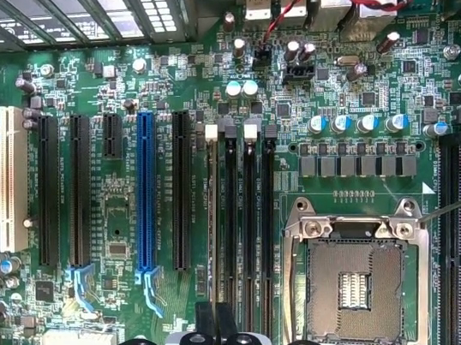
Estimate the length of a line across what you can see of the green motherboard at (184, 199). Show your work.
True span ≈ 23.6 cm
Opposite edges: (28, 199), (438, 199)
Apparent span = 438 - 28 = 410 px
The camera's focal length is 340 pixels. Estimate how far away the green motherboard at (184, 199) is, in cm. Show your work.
Distance = focal length · true span / apparent span = 340 · 23.6 / 410 = 19.6 cm
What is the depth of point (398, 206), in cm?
18.3
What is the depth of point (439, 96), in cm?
18.0
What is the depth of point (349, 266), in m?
0.19
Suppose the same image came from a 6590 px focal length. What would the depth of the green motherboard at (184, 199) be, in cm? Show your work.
Distance = focal length · true span / apparent span = 6590 · 23.6 / 410 = 379.3 cm
